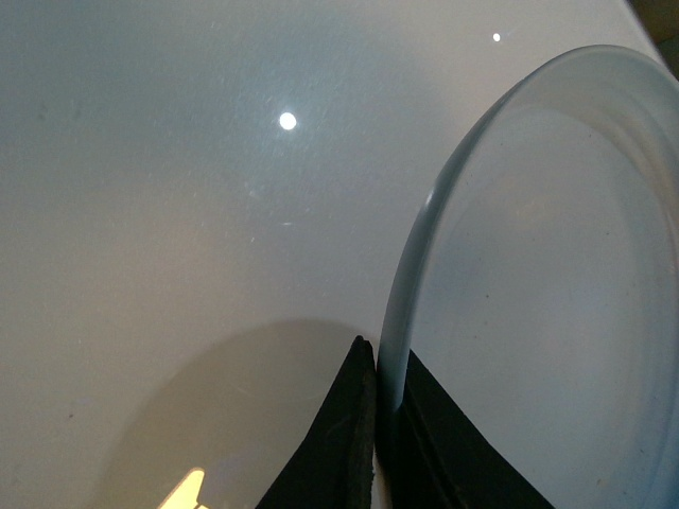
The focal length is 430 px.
1. I need to know: is the point at 253,405 nearer the camera than the plate at 552,265 is?
Options: Yes | No
No
2. How far is the point at 673,148 from me, looking through this camera?
Options: 37 mm | 18 mm | 78 mm | 164 mm
164 mm
3. what is distance of the point at 533,22 to the camera
Options: 828 mm | 413 mm
413 mm
